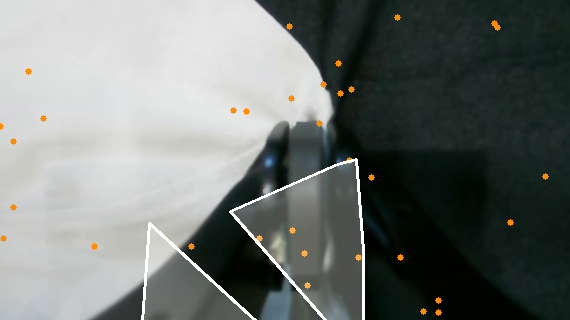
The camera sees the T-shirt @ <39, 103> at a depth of 132 millimetres.
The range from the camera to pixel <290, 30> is 118 millimetres.
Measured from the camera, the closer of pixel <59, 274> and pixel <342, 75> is pixel <342, 75>.
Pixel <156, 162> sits 127 millimetres from the camera.
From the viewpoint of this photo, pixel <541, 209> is 107 millimetres away.
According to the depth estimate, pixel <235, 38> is 121 millimetres from the camera.
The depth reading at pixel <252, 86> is 120 millimetres.
